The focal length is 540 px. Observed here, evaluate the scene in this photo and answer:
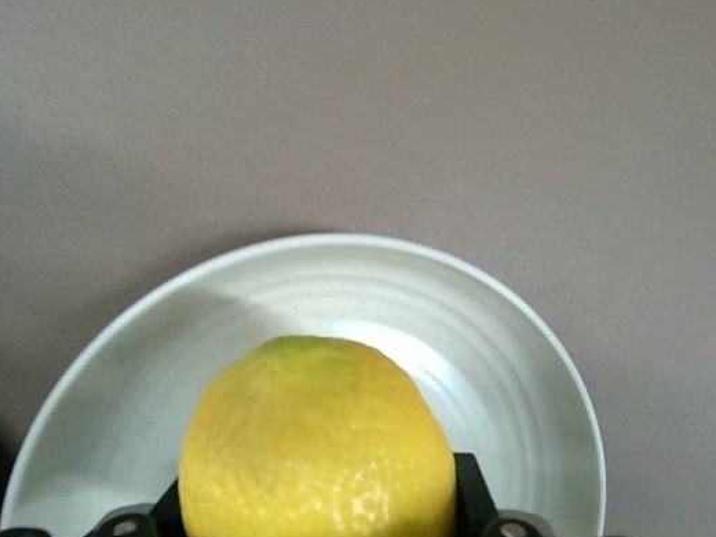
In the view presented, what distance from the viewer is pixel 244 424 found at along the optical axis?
0.342ft

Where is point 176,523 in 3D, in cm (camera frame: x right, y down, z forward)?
(-4.1, 5.8, 11.9)

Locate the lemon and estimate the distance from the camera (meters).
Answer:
[318,470], 0.097 meters

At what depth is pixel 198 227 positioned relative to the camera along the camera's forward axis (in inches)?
7.01

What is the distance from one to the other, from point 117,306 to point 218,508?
0.096 meters

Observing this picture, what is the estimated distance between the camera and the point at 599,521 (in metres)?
0.184

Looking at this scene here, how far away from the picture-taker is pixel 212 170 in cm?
17.8

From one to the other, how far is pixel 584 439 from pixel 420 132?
12.3cm

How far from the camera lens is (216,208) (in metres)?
0.179

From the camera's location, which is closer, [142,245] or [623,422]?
[142,245]

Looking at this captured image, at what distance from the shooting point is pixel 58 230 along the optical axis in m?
0.169

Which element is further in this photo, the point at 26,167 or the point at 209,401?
the point at 26,167

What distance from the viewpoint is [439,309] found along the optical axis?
0.590 ft

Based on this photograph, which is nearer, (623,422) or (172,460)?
(172,460)

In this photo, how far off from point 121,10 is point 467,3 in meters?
0.116

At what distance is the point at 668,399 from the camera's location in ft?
0.725

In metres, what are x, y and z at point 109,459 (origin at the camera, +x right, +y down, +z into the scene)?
(-0.075, 0.058, 0.161)

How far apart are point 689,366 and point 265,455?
20.1 cm
